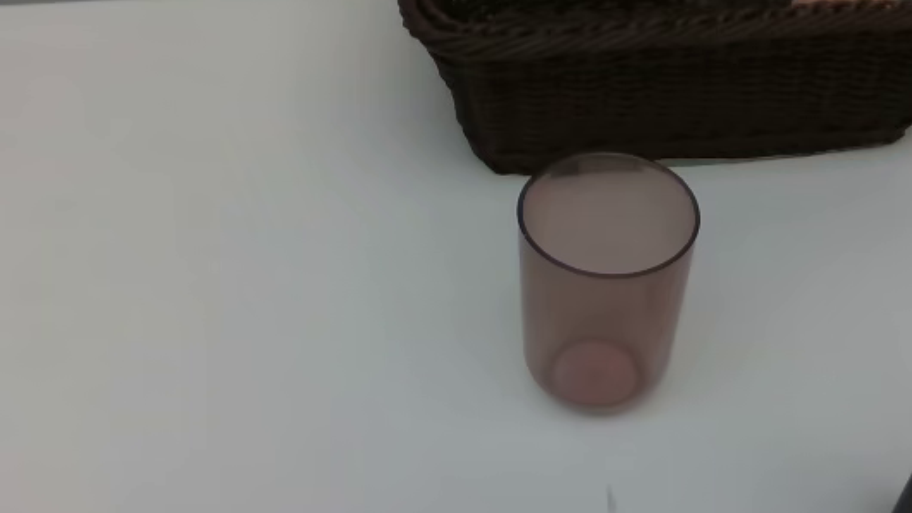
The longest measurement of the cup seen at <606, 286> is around 11.0 cm.
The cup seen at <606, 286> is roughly 6.6 cm across.
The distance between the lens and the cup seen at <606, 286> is 38.0 cm.
